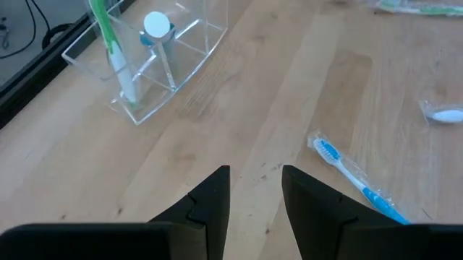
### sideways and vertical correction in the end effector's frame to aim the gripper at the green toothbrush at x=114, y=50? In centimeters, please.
Aligning the claw with the green toothbrush at x=114, y=50 in the gripper frame takes 12.3 centimeters left and 5.3 centimeters up.

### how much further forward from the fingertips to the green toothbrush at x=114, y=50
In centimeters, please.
Estimated 13.7 centimeters.

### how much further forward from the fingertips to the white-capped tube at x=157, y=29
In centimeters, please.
Estimated 13.3 centimeters.

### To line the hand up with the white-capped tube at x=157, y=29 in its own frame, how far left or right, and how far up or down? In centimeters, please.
Move the gripper 7.9 centimeters left and 7.1 centimeters up.

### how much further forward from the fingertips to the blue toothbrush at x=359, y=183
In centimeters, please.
Estimated 10.1 centimeters.

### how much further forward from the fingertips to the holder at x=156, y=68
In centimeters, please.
Estimated 20.4 centimeters.

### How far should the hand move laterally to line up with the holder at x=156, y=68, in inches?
4.2 inches left, approximately.

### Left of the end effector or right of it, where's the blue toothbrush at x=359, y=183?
Right, I think.

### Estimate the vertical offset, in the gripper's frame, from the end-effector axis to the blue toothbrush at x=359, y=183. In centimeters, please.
The gripper's vertical error to the blue toothbrush at x=359, y=183, expressed in its own frame, is 7.0 centimeters down.

